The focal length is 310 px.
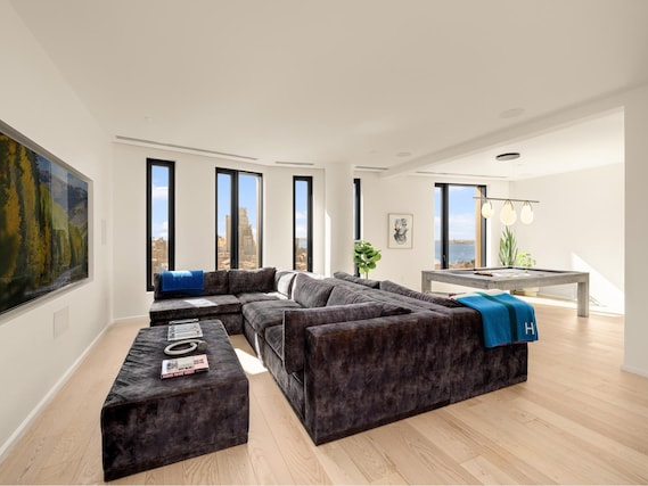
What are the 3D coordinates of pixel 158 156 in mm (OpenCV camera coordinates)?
(-2717, -1421, 4963)

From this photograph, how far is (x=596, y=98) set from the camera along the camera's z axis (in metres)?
3.35

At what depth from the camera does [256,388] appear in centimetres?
269

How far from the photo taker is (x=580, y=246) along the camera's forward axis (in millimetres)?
6729

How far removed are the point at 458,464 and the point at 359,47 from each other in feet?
9.39

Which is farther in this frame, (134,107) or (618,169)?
(618,169)

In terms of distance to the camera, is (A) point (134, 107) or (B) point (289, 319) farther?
(A) point (134, 107)

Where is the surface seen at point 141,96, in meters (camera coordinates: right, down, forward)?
(-1.86, -1.49, 3.07)

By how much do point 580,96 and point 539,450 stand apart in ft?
10.9

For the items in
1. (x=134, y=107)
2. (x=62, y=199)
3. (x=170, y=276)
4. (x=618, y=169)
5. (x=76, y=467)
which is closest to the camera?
(x=76, y=467)

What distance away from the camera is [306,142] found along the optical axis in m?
4.71

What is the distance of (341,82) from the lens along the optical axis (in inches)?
115

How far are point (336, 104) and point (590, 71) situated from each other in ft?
7.35

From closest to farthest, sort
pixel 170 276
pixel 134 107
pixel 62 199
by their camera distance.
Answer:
pixel 62 199, pixel 134 107, pixel 170 276

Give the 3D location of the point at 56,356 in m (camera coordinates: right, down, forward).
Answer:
(-2.28, 0.97, 2.53)

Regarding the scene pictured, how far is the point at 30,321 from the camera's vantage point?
2.09 meters

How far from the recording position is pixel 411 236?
24.4 ft

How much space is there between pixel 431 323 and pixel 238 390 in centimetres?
142

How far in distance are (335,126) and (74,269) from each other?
3352 millimetres

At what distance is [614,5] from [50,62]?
4.05 metres

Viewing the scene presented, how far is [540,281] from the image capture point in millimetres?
4920

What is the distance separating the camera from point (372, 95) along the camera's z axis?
3.20 metres

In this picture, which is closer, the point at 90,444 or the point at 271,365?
the point at 90,444
